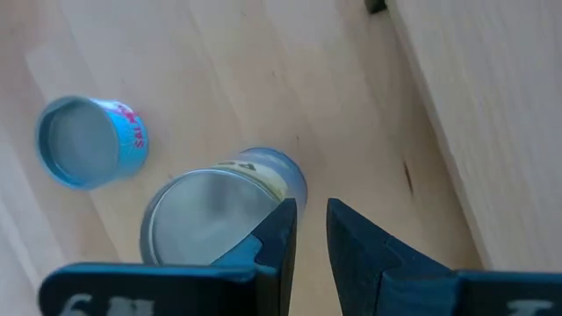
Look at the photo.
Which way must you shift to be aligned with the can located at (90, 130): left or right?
Left, no doubt.
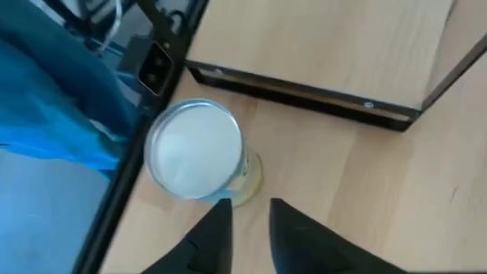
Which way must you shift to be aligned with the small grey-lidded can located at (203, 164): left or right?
Left, no doubt.
